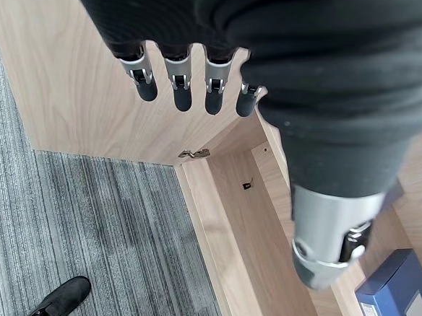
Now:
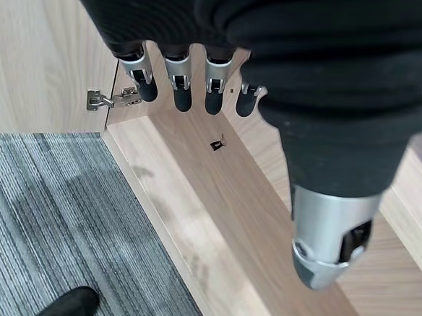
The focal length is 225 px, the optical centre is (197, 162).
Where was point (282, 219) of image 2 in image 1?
[282, 248]
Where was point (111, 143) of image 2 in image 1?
[180, 173]
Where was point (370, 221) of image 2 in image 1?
on the gripper
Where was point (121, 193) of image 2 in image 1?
[180, 206]
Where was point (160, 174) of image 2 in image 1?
[207, 200]
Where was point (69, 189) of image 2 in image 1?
[152, 198]
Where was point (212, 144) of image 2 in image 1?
[243, 185]
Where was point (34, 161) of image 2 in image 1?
[136, 177]
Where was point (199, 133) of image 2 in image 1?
[236, 175]
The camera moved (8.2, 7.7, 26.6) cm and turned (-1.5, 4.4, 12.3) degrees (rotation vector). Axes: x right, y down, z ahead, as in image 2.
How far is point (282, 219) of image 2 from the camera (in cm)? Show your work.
Match in image 1: (282, 248)
Lens distortion: small
Corrected for the turn = (282, 248) rotated by (1.5, -4.4, -12.3) degrees = (277, 222)
Shift in x = 277 - 282 = -5 px, too small to triangulate
Depth by eye ~ 59.4 cm
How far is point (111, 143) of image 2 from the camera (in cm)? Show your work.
Match in image 1: (180, 173)
Lens distortion: small
Corrected for the turn = (180, 173) rotated by (1.5, -4.4, -12.3) degrees = (165, 172)
Shift in x = 165 - 111 = 54 px
Pixels from centre = 165 - 197 = -32 px
Depth = (focal length * move right - pixels from centre * move ahead) / shift = (225 * 8.2 - (-32) * 26.6) / 54 = (1845 - (-851.2)) / 54 = 2696.2 / 54 = 49.9 cm
